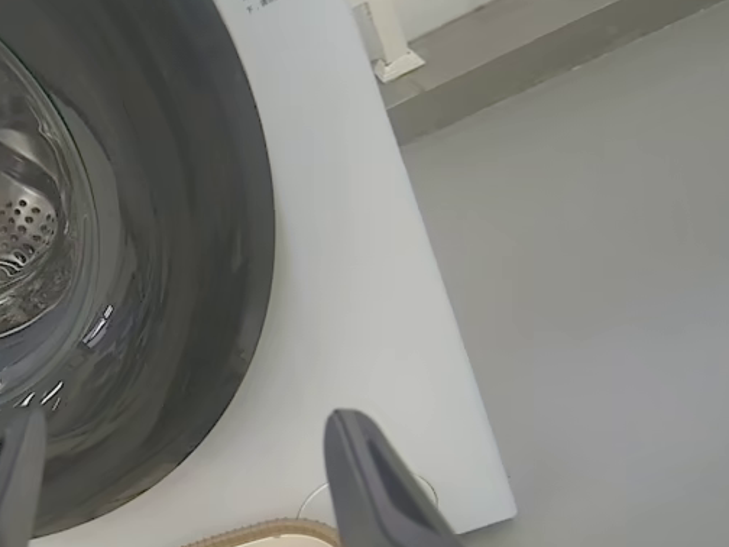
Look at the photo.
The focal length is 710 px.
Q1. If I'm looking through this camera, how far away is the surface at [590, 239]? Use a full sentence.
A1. From where the picture was taken, the surface at [590, 239] is about 916 millimeters away.

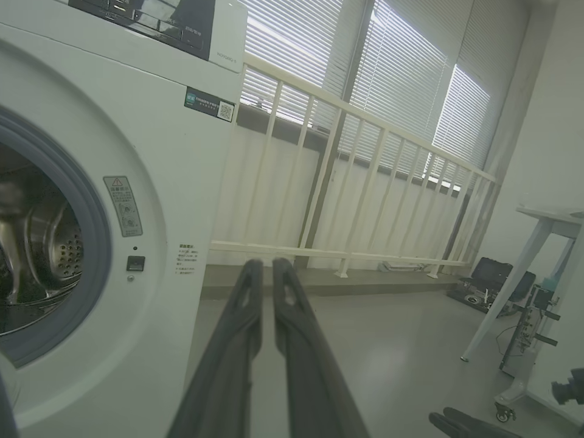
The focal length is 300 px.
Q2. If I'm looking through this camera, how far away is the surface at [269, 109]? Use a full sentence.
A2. From where the picture was taken, the surface at [269, 109] is about 1470 millimeters away.

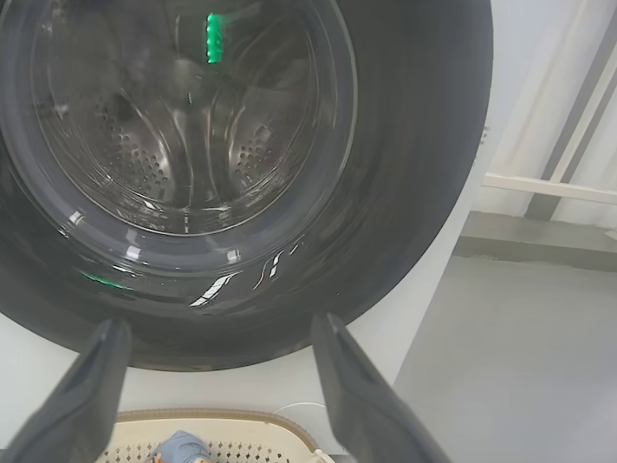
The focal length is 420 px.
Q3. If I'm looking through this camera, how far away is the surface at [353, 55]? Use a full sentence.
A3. From where the picture was taken, the surface at [353, 55] is about 359 millimeters away.

